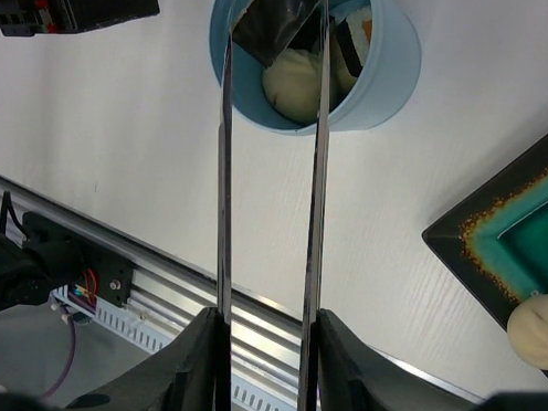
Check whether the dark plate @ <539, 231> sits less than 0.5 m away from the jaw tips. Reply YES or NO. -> YES
